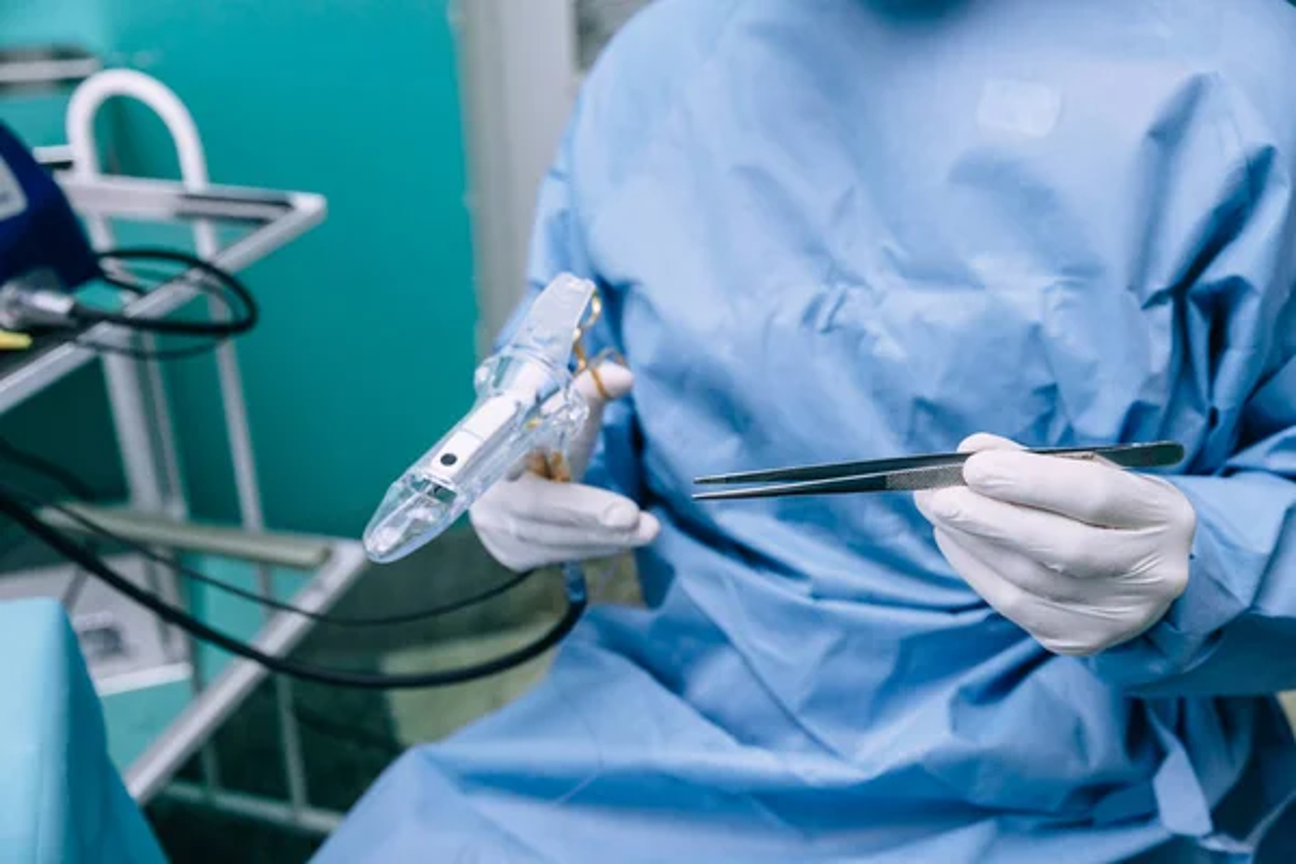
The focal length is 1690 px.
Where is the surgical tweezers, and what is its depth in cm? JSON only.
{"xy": [910, 471], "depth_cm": 61.0}
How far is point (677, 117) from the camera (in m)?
0.811
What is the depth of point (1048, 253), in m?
0.716
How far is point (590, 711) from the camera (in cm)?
77.6
